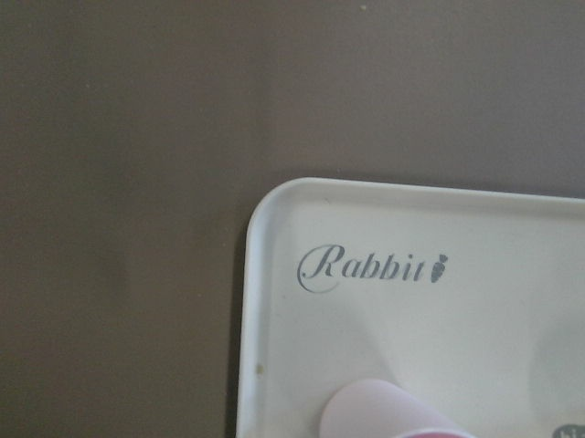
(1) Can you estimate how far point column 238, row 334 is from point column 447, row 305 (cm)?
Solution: 12.2 cm
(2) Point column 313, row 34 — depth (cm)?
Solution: 24.3 cm
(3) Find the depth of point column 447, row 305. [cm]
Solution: 24.8 cm
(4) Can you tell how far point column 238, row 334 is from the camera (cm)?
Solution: 23.7 cm
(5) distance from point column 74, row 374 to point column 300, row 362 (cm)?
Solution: 12.2 cm
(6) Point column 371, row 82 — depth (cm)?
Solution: 24.6 cm
